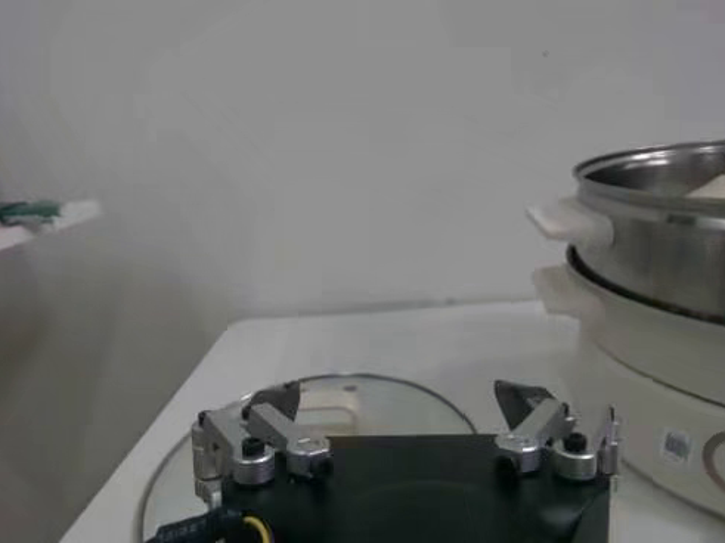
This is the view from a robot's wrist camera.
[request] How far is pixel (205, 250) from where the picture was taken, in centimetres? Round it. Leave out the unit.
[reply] 71
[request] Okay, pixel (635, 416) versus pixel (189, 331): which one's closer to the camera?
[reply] pixel (635, 416)
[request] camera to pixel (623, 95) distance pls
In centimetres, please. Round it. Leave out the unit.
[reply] 60
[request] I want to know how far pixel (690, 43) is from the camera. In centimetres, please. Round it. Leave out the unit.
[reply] 57
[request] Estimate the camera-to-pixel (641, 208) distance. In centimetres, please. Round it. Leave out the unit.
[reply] 29
